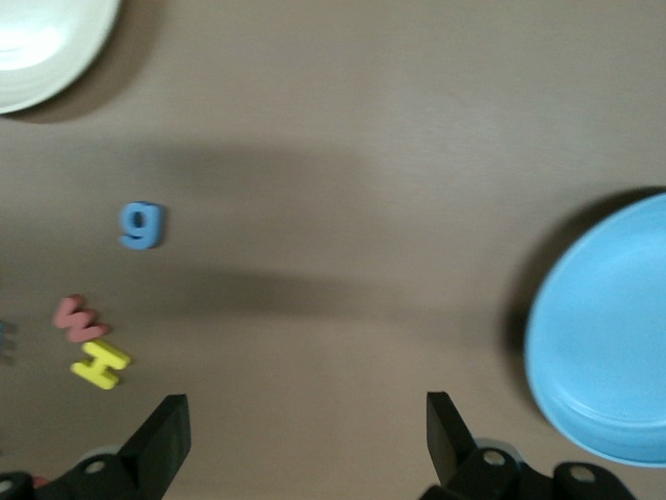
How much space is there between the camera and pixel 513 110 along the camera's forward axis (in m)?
0.259

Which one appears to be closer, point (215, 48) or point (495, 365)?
point (215, 48)

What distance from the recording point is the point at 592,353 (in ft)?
0.953

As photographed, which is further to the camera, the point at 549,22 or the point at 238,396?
the point at 238,396

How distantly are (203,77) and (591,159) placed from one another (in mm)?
260

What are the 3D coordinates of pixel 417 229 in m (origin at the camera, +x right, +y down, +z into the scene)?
(0.057, -0.015, 0.277)

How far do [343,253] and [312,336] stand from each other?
0.220 feet

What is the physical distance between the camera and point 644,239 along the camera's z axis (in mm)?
270

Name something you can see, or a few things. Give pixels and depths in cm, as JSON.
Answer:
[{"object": "blue plate", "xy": [615, 343], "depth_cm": 28.9}]

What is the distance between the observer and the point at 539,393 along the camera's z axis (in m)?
0.274

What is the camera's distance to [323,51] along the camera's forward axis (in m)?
0.253

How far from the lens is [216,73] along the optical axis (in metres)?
0.257

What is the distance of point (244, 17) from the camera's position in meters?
0.249

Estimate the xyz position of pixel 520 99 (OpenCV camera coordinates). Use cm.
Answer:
(11.9, -9.8, 25.7)

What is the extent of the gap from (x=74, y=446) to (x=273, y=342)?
0.190m

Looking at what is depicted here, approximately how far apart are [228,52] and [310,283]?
16.1 centimetres

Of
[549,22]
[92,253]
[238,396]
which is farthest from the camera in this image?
[238,396]

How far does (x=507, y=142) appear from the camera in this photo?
263 mm
